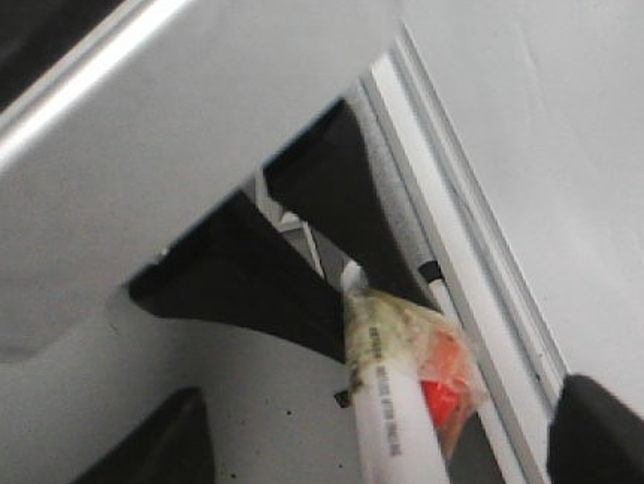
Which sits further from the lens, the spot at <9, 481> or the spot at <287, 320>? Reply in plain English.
Of the spot at <287, 320> and the spot at <9, 481>, the more distant from the viewpoint is the spot at <9, 481>.
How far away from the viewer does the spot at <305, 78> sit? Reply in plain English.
The spot at <305, 78> lies at roughly 0.082 m from the camera.
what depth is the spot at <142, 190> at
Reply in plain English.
The picture puts the spot at <142, 190> at a depth of 0.083 m.
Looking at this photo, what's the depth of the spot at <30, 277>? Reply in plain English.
The depth of the spot at <30, 277> is 0.085 m.
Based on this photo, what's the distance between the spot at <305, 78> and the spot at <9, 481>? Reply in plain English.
In the real scene, the spot at <305, 78> and the spot at <9, 481> are separated by 0.993 m, point to point.
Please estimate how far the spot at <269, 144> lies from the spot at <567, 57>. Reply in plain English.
The distance of the spot at <269, 144> from the spot at <567, 57> is about 0.192 m.
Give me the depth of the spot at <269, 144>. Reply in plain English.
The picture puts the spot at <269, 144> at a depth of 0.087 m.
